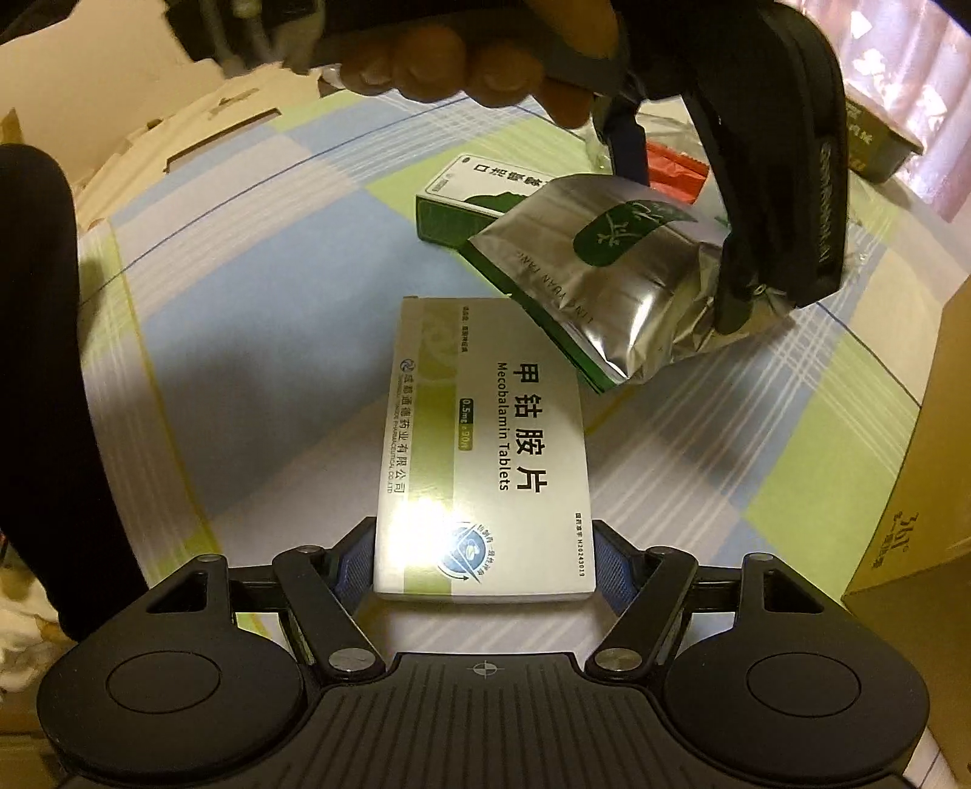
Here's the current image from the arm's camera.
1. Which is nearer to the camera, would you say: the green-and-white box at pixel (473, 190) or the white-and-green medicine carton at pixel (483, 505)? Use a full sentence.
Of the green-and-white box at pixel (473, 190) and the white-and-green medicine carton at pixel (483, 505), nearest the camera position is the white-and-green medicine carton.
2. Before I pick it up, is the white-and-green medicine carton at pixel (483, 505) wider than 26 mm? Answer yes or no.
Yes
